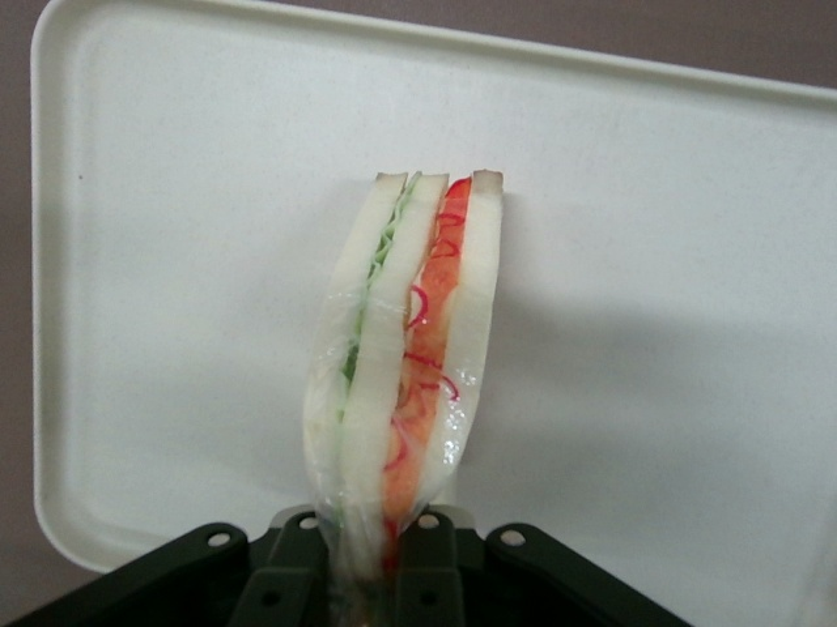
**Question:** If the gripper is at the image centre, which way, left or right, must it move in the image to reach the tray at 213,137?
**Answer:** left

**Question:** Which way should the gripper drift, right or left, to steer clear of the tray at 213,137?
**Answer:** right

